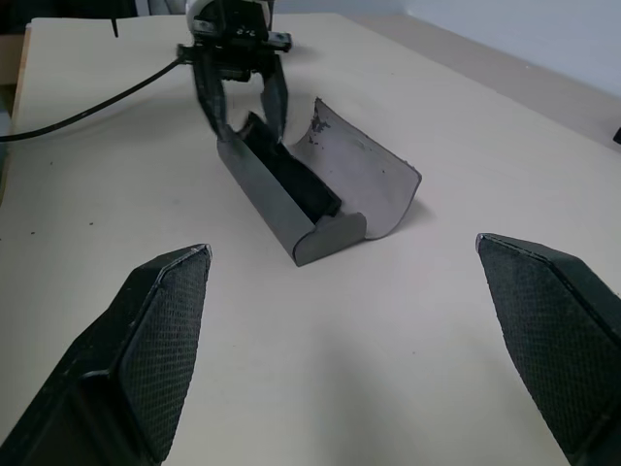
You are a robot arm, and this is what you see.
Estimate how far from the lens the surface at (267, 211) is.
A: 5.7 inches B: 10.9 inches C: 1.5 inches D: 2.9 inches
B
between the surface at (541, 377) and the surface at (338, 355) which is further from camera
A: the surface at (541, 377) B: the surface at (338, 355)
B
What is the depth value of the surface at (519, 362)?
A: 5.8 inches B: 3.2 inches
B
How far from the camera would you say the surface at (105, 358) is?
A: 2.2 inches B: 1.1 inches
A
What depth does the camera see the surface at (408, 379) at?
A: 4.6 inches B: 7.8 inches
B
